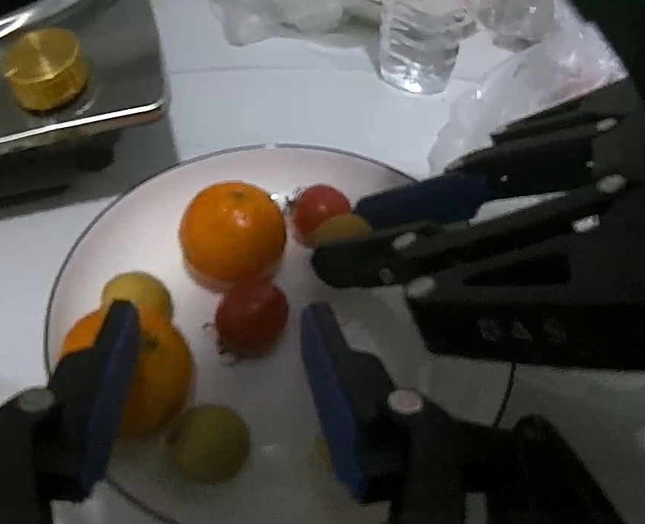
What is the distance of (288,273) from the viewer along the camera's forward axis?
0.667 feet

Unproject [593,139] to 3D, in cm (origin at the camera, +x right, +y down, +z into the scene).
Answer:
(8.4, -3.2, 11.8)

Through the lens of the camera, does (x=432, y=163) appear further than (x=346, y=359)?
Yes

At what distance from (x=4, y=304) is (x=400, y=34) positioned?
308mm

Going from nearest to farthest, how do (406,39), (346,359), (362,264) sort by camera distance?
(346,359) → (362,264) → (406,39)

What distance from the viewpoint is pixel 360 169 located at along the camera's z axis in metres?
0.220

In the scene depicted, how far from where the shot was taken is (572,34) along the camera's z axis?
29.9 centimetres

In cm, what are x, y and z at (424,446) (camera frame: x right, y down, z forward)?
(1.9, 3.2, 7.4)

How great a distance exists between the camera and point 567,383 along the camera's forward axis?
0.180 m

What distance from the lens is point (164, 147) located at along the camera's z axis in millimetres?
268

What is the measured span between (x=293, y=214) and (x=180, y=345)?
0.086m

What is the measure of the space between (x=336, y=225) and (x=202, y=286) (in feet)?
0.209

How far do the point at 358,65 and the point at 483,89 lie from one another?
0.125 metres

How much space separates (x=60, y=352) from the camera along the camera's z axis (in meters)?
0.127

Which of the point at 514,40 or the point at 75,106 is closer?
the point at 75,106

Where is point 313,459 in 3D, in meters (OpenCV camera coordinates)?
(0.000, 0.069, 0.150)

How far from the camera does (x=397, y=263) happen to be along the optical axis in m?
0.134

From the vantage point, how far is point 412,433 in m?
0.077

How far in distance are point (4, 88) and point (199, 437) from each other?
19.1 centimetres

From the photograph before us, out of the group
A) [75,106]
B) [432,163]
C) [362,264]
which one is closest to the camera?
[362,264]

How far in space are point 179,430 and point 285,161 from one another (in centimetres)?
13.8

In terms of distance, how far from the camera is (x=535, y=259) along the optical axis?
8.8cm

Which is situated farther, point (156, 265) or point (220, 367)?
point (156, 265)
